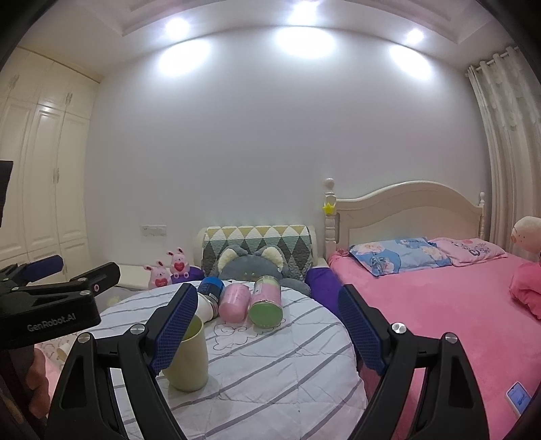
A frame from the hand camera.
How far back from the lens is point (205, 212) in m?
1.42
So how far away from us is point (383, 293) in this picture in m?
0.76
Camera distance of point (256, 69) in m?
1.20
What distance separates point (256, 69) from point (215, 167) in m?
0.82
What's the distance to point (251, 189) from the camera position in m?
1.36
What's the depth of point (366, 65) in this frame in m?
1.12
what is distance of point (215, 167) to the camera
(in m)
1.36
